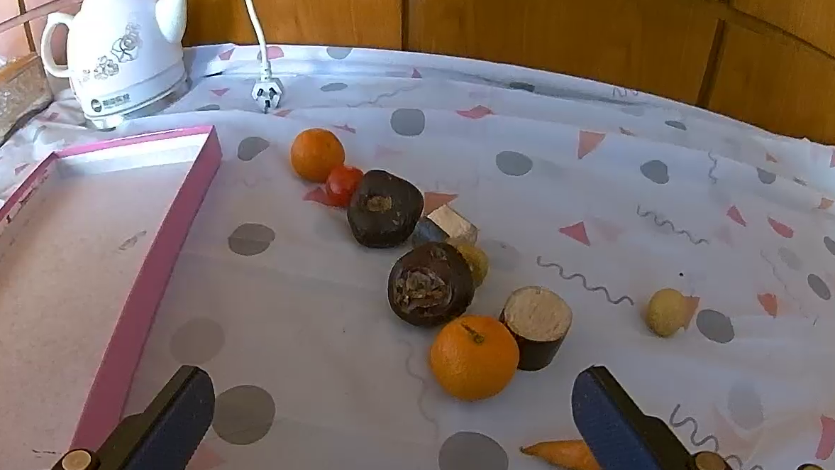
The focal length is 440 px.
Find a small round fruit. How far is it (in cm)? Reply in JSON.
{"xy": [474, 356], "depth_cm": 17.7}
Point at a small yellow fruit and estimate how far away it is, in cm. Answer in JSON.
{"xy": [667, 312], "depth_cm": 21.2}
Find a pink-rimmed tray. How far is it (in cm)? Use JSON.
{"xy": [45, 318], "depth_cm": 20.8}
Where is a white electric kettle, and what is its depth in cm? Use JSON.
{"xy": [123, 42], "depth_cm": 38.0}
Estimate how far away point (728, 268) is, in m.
0.259
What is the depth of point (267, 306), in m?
0.228
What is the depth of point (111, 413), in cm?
15.7
